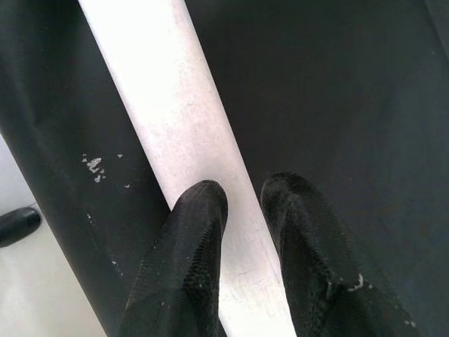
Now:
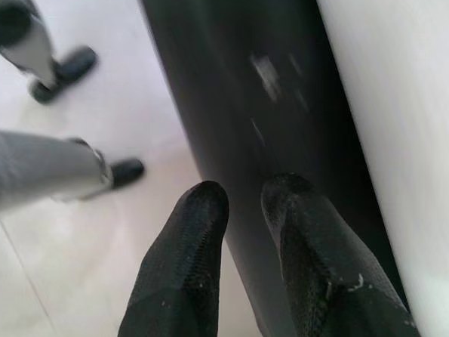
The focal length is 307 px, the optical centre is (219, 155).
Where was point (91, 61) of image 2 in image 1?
out of view
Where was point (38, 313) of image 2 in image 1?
out of view
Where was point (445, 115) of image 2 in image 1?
hidden
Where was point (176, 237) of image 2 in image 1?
on the gripper
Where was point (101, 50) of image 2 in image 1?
out of view
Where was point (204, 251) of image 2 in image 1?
on the gripper
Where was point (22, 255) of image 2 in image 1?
out of view
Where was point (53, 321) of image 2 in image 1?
out of view
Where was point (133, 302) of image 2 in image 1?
on the gripper
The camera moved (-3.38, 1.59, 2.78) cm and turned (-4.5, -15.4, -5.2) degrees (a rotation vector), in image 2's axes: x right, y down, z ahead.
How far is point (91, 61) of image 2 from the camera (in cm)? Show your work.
Match in image 1: out of view, so can't triangulate
Depth by eye ≈ 68.0 cm
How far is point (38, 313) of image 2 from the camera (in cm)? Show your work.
Match in image 1: out of view, so can't triangulate
Depth by eye ≈ 69.2 cm
